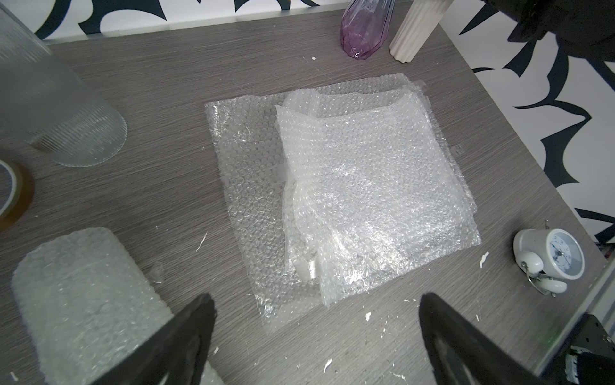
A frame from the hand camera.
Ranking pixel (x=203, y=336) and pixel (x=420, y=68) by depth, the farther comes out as pixel (x=420, y=68).
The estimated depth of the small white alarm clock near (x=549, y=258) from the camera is 34.1 centimeters.
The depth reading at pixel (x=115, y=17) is 34.0 centimeters.
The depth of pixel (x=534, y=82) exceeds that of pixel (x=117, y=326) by 31.7 centimeters.
